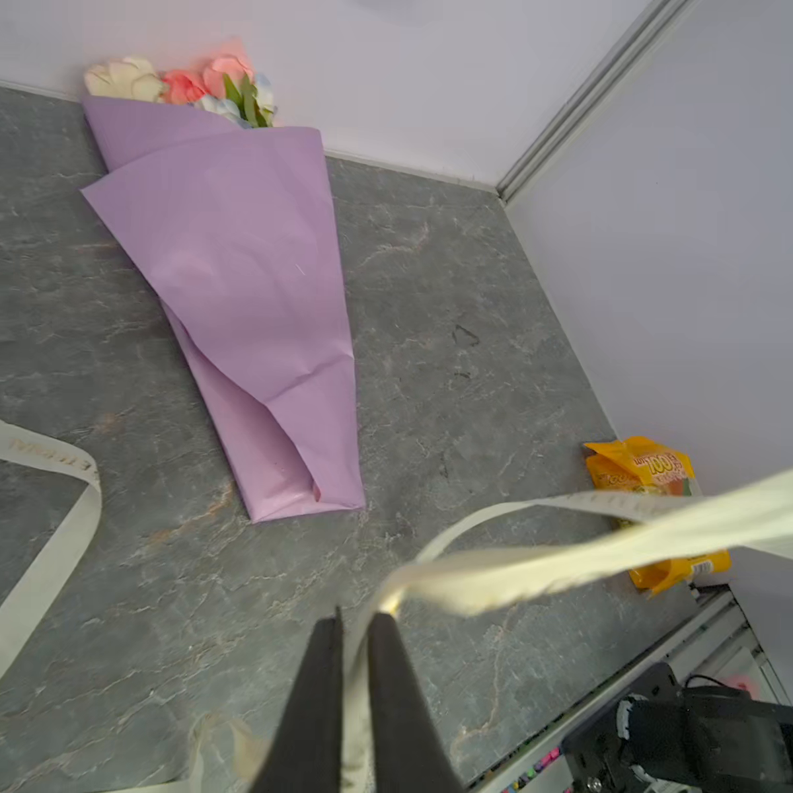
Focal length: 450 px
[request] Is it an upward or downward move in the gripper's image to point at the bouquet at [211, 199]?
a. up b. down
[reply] a
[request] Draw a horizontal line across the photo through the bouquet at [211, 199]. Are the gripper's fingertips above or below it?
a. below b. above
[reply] a
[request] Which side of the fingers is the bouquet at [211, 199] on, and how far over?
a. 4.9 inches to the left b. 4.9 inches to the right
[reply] a
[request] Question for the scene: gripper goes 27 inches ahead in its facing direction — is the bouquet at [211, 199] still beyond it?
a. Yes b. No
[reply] b
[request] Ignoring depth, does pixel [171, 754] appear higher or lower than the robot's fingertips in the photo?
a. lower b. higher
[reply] a
